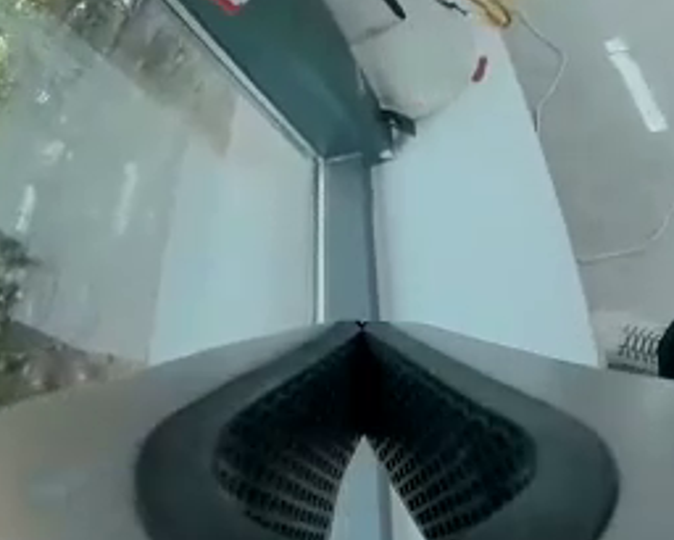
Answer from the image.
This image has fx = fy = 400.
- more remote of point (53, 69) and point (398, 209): point (398, 209)
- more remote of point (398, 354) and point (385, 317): point (385, 317)
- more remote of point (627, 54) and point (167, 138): point (627, 54)
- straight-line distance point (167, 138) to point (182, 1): 15.0 centimetres
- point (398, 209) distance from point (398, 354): 56.4 centimetres
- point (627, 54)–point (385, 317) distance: 104.8 centimetres
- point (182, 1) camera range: 33.4 centimetres
